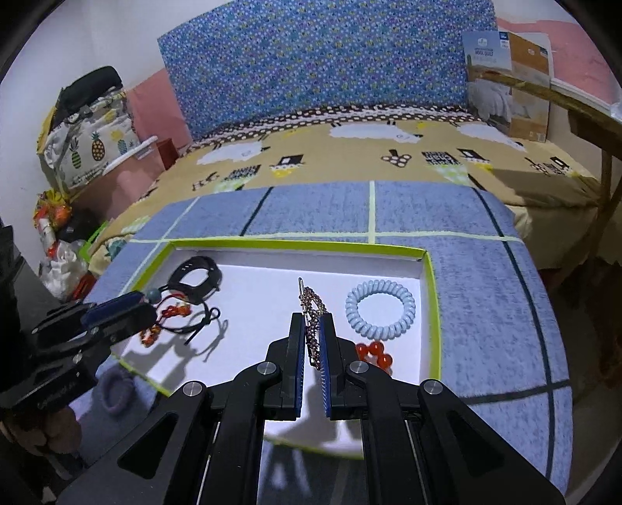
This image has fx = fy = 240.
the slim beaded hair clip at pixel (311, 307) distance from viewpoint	14.2 centimetres
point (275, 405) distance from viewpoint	6.4 centimetres
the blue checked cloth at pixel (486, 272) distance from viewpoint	18.0 centimetres
